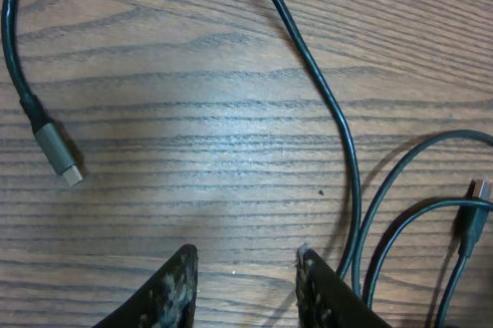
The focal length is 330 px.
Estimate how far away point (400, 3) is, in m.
0.20
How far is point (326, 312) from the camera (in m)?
0.06
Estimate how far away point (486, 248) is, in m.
0.21
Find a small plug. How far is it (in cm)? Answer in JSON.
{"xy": [473, 216], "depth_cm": 20.2}
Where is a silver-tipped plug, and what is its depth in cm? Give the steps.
Pixel: (48, 137)
Endpoints: (42, 127), (76, 184)
Size in pixels = sqrt((76 - 42)^2 + (184 - 127)^2) = 66 px
Real size: about 2.8 cm
Depth = focal length * real size / size in pixels = 330 * 2.8 / 66 = 14.0 cm
